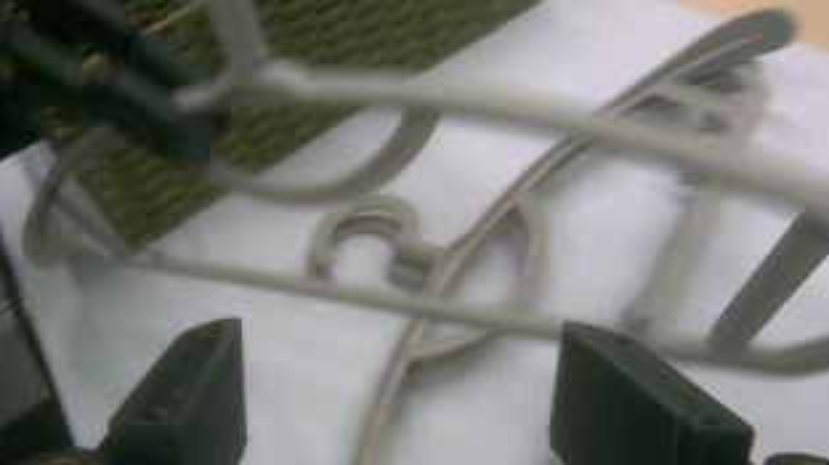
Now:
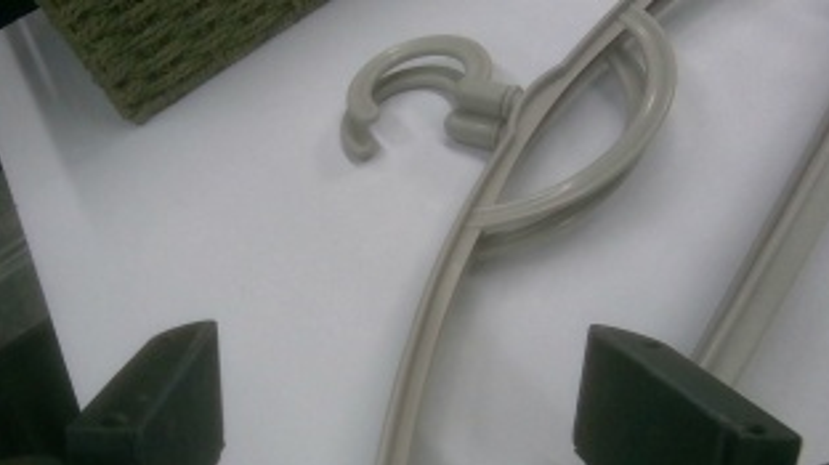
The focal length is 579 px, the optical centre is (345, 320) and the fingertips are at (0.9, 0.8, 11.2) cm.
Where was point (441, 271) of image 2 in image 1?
[379, 392]
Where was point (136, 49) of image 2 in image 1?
[141, 194]
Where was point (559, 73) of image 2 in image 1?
[468, 236]
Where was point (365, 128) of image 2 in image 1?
[324, 269]
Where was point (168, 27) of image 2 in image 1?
[168, 177]
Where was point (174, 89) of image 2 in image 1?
[168, 222]
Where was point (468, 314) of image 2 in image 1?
[401, 422]
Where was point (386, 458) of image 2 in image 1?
out of view
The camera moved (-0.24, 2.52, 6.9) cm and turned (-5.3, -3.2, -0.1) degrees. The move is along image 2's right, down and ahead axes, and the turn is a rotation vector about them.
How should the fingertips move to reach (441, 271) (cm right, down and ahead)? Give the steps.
Same point in image 1: (379, 392)
Lens distortion: small
Without the rotation = (379, 392) rotated by (5.3, 3.2, 0.1) degrees = (411, 338)
Disparity in y = 338 − 271 = 67 px
Pixels from centre = 338 − 320 = 18 px
Depth = (focal length × move down − pixels from centre × move ahead) ÷ disparity = (579 × 2.52 − 18 × 6.9) ÷ 67 = (1459.08 − 124.2) ÷ 67 = 1334.88 ÷ 67 = 19.9 cm
Right of the camera = (x − centre x) × depth ÷ focal length = (441 − 345) × 19.9 ÷ 579 = 3.3 cm
Down from the camera = (y − centre y) × depth ÷ focal length = (271 − 320) × 19.9 ÷ 579 = -1.7 cm
Offset = (right, down, depth) − fingertips = (3.3, -1.7, 19.9) − (0.9, 0.8, 11.2) = (2.4, -2.5, 8.7) cm
Is that point where the fingertips would close? no
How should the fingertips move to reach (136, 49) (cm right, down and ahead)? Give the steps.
Same point in image 1: (141, 194)
Lens distortion: small
Without the rotation = (141, 194) rotated by (5.3, 3.2, 0.1) degrees = (172, 139)
Disparity in y = 139 − 49 = 90 px
Pixels from centre = 139 − 320 = -181 px
Depth = (focal length × move down − pixels from centre × move ahead) ÷ disparity = (579 × 2.52 − (-181) × 6.9) ÷ 90 = (1459.08 − (-1248.9)) ÷ 90 = 2707.98 ÷ 90 = 30.1 cm
Right of the camera ≈ -11.0 cm
Down from the camera ≈ -14.3 cm
Offset = (right, down, depth) − fingertips = (-11.0, -14.3, 30.1) − (0.9, 0.8, 11.2) = (-11.9, -15.1, 18.9) cm
Is that point where the fingertips would close? no
